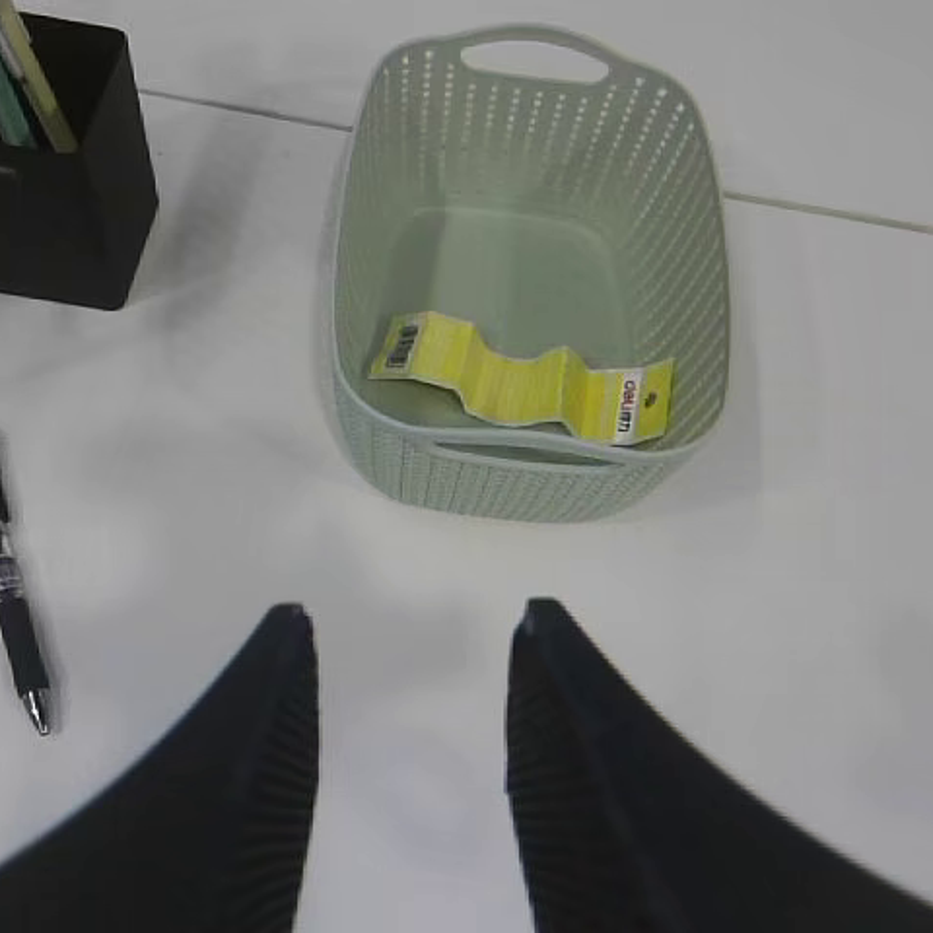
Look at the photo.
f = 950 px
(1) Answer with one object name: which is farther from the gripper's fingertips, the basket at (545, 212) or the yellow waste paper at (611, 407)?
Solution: the basket
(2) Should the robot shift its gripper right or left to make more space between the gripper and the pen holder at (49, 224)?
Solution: right
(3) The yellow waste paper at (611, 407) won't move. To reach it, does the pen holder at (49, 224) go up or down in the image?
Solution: down
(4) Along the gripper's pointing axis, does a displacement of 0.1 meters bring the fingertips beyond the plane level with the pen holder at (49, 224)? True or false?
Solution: false
